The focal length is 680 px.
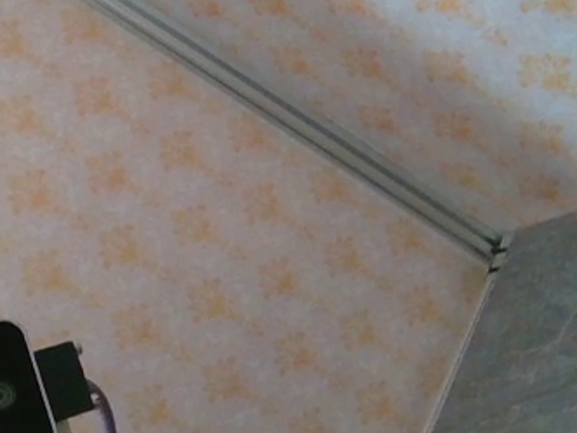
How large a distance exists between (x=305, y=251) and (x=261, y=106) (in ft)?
0.62

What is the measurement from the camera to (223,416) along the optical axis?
0.78 metres

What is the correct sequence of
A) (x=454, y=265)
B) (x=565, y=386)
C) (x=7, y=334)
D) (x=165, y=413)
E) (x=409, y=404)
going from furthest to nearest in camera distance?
1. (x=454, y=265)
2. (x=409, y=404)
3. (x=165, y=413)
4. (x=565, y=386)
5. (x=7, y=334)

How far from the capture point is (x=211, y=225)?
2.715 feet

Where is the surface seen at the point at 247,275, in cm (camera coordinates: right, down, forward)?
(-5.2, 7.3, 83.0)

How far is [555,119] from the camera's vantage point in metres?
0.70

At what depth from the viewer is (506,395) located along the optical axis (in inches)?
27.37

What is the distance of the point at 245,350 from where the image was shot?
0.81 meters

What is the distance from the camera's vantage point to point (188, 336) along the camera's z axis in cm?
78.8

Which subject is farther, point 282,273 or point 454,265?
point 454,265

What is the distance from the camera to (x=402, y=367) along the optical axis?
2.877 ft

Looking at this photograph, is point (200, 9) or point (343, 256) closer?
point (200, 9)

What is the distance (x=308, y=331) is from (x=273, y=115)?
0.27m

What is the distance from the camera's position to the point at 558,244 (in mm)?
776

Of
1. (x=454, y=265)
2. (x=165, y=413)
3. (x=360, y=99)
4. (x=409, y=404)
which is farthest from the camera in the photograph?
(x=454, y=265)

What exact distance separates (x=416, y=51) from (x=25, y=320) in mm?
504

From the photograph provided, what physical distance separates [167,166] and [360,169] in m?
0.25

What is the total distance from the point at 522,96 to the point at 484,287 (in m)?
0.28

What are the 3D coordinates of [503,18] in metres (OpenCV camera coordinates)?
(0.183, -0.170, 0.621)

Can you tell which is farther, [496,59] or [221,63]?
[221,63]

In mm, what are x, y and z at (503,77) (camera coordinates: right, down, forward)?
(202, -131, 685)

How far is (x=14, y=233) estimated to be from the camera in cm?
74.2

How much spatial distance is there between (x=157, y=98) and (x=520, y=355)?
506 mm
